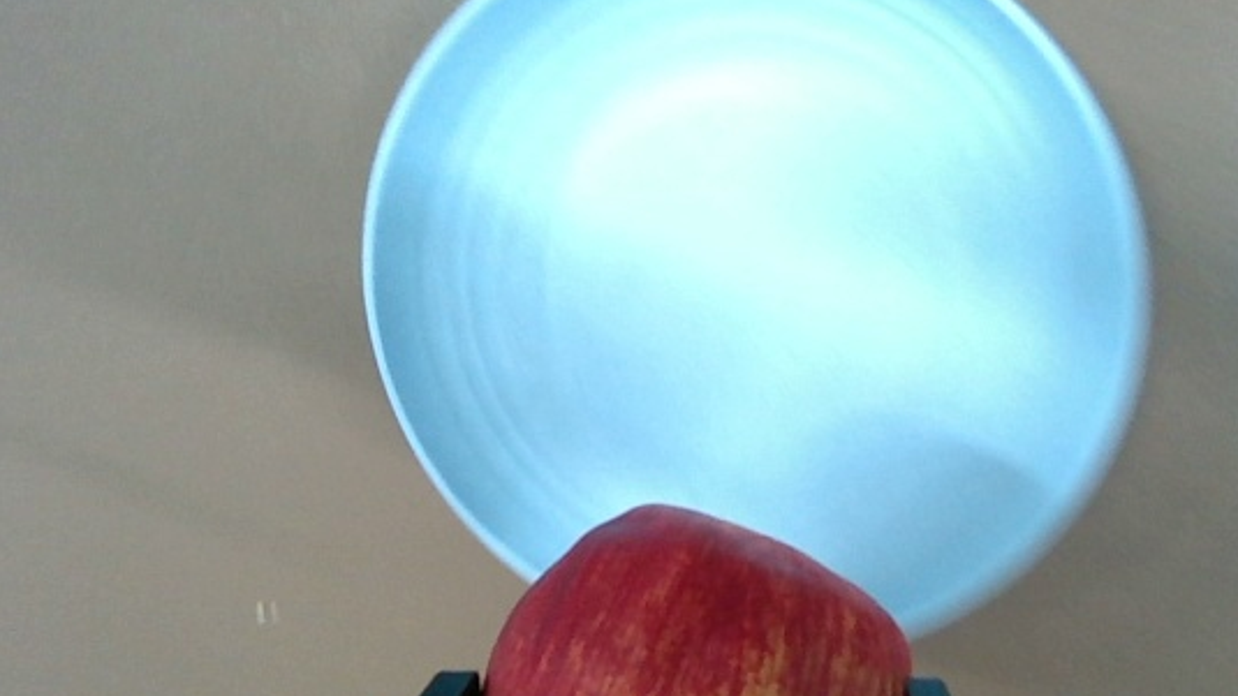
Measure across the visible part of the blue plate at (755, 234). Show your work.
True span ~ 19.8 cm
Edges: (368, 195), (1147, 307)
Apparent span = sqrt((1147 - 368)**2 + (307 - 195)**2) = 787 px
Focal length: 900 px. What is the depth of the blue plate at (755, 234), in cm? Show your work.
Depth = focal length * true span / apparent span = 900 * 19.8 / 787 = 22.6 cm
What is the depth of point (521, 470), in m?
0.270
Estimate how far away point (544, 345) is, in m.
0.258
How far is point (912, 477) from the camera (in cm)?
25.5
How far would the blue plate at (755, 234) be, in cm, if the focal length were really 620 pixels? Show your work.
Depth = focal length * true span / apparent span = 620 * 19.8 / 787 = 15.6 cm
